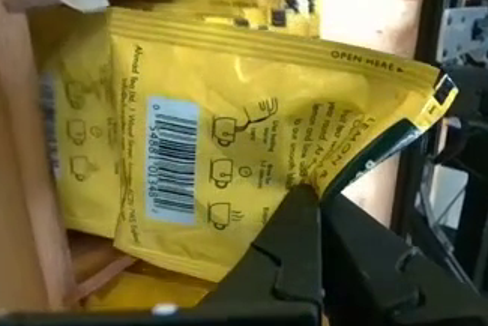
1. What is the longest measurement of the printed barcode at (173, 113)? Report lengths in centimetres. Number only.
3.0
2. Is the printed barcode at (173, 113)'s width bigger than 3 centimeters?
No.
